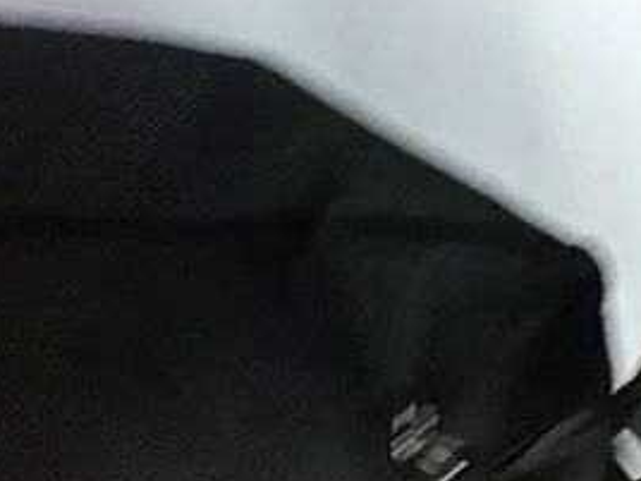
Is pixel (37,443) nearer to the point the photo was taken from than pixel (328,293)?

Yes.

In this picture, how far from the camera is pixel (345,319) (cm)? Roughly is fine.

17

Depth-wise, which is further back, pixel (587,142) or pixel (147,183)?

pixel (587,142)

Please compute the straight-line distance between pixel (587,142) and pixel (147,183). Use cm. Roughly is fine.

23

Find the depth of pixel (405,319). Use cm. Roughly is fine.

18

